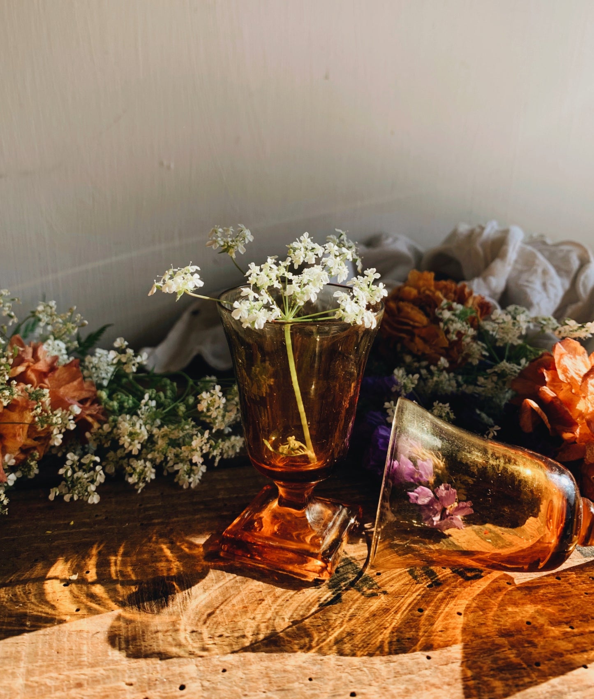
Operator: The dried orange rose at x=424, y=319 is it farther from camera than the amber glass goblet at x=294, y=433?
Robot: yes
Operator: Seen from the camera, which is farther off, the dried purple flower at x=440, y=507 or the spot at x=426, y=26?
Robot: spot at x=426, y=26
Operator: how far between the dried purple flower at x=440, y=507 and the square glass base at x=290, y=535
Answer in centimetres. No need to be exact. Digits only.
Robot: 8
